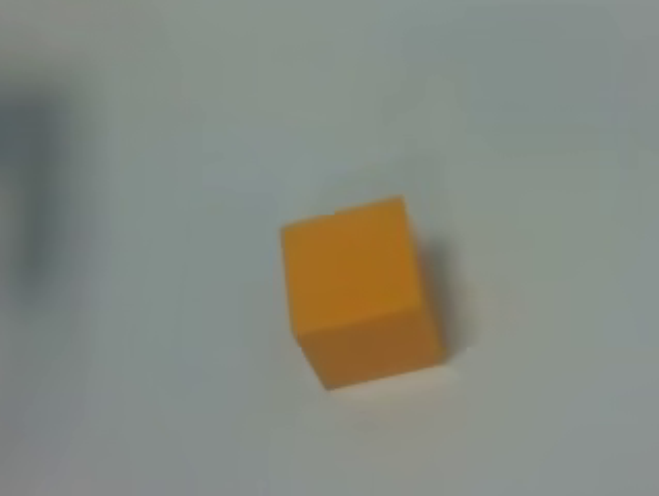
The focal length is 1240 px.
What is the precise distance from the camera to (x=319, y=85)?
1.351ft

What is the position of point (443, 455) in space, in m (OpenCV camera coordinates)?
(0.030, 0.054, 0.329)

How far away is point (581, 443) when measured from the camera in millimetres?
324

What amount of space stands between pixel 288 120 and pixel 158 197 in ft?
0.16

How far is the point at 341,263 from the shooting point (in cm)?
33.0

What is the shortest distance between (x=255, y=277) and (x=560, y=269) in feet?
0.30

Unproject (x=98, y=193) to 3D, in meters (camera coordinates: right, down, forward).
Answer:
(-0.075, -0.018, 0.404)

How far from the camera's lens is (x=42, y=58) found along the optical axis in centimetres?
44.5

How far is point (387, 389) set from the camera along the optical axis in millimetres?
343

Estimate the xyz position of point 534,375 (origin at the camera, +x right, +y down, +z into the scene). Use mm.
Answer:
(55, 34, 337)

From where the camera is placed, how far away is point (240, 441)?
34.3cm

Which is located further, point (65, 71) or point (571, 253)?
point (65, 71)

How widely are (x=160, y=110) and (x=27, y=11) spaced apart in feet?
0.27

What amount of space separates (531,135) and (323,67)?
0.08m

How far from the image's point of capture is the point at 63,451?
1.155ft

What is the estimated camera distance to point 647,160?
36.9cm

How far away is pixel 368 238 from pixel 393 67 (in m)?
0.10

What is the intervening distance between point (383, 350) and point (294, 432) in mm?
34

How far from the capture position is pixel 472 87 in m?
0.40

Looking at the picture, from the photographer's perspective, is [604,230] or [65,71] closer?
[604,230]

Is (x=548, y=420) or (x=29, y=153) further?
(x=29, y=153)
